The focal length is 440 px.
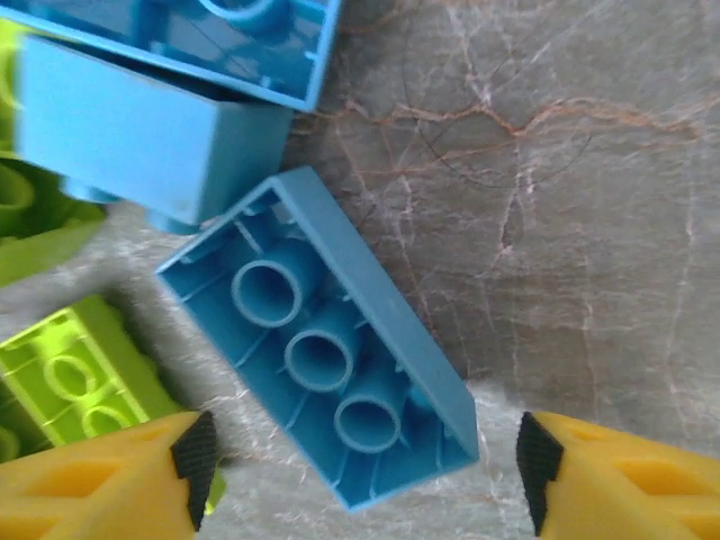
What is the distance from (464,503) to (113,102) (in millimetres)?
118

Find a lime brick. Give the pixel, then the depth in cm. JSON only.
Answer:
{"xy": [79, 371], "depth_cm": 11.6}

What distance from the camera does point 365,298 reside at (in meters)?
0.08

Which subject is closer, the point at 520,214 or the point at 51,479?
the point at 51,479

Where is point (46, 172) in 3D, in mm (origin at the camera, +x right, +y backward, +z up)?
(-72, -98, 21)

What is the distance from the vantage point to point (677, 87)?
3.02 inches

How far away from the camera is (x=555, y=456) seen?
0.08 meters

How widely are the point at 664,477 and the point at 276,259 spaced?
74 mm

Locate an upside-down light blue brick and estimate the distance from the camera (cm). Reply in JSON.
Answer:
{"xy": [321, 349], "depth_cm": 8.9}

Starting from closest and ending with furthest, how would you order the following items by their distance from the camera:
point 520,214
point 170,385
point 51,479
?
point 51,479
point 520,214
point 170,385

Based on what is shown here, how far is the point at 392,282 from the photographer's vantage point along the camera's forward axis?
0.09m

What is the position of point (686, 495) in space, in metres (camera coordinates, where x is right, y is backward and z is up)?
(0.044, -0.060, -0.032)

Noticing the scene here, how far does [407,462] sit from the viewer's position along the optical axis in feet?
0.29

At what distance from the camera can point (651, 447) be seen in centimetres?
7.3

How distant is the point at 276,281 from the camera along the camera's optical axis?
0.09 meters

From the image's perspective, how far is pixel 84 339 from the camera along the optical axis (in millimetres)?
103

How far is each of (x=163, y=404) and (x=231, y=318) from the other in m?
0.04

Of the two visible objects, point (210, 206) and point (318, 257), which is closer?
point (210, 206)
